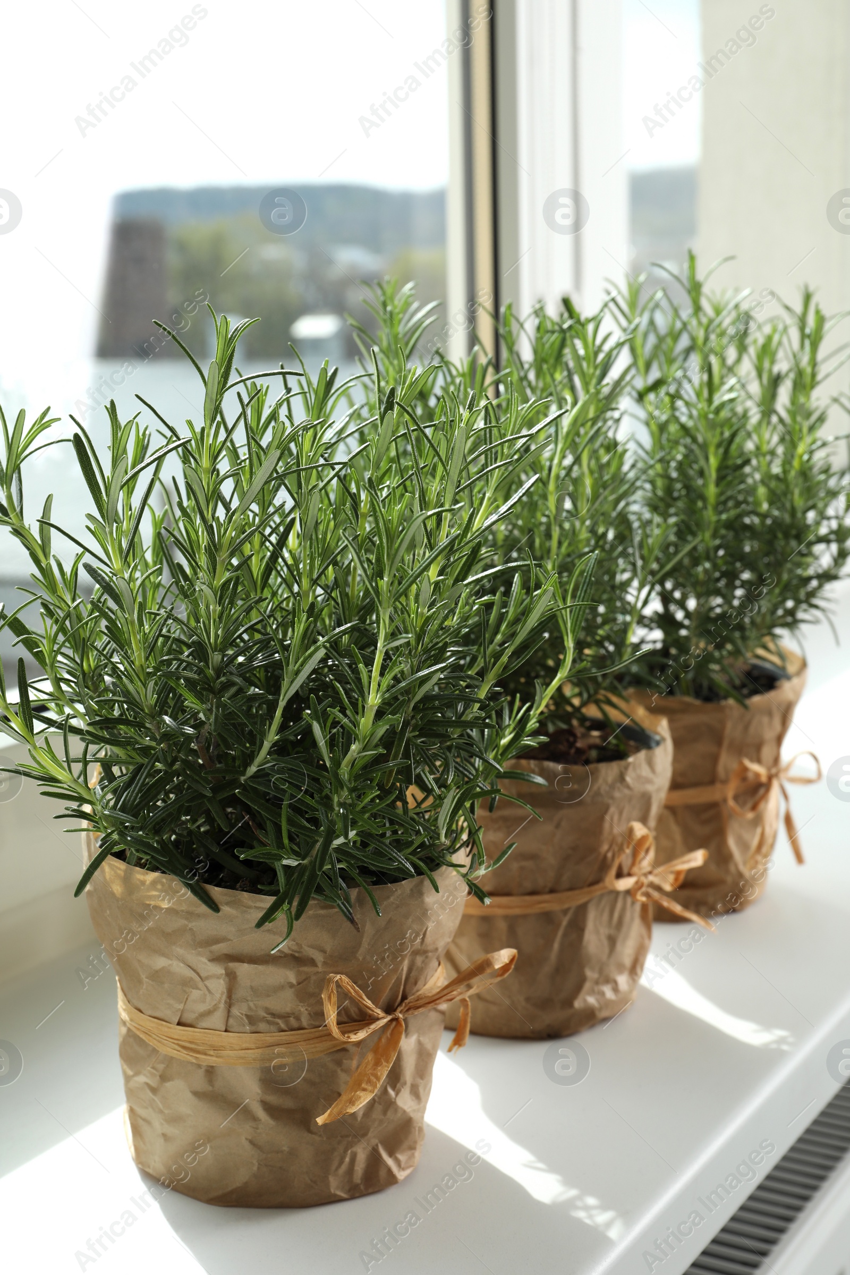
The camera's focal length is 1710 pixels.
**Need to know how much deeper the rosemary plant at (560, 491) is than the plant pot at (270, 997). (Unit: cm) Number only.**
12.0

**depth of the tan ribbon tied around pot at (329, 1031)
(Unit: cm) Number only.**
59.1

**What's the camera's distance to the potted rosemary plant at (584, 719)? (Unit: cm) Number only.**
75.9

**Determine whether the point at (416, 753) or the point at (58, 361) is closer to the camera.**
point at (416, 753)

